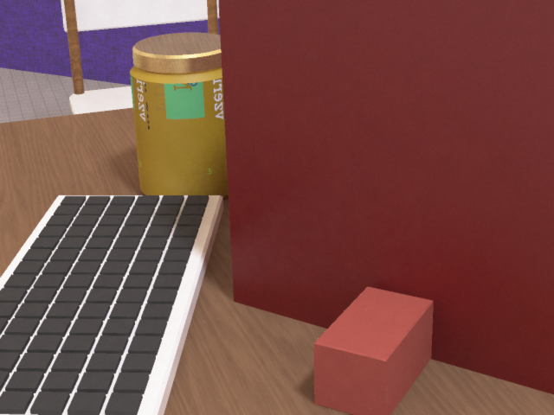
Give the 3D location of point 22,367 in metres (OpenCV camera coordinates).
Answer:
(-0.137, 0.087, 0.530)

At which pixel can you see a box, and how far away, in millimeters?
(373, 353), 494 millimeters

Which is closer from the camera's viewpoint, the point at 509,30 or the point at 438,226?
the point at 509,30

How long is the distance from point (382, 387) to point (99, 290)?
20.4 cm

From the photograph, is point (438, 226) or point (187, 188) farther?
point (187, 188)

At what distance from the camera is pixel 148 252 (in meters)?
0.660

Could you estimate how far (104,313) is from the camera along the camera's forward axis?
584 millimetres

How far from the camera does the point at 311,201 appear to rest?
1.858ft

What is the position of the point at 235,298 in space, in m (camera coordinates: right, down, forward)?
(-0.026, 0.058, 0.626)

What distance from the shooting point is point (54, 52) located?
14.950 ft

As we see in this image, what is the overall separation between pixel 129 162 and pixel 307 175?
34.4 centimetres

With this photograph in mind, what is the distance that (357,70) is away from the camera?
520 mm

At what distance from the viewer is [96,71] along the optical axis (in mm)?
4478

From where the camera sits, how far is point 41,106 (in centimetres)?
414.3

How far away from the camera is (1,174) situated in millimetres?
852

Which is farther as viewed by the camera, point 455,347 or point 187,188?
point 187,188

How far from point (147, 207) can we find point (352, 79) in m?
0.258

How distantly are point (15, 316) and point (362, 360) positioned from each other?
21.8 cm
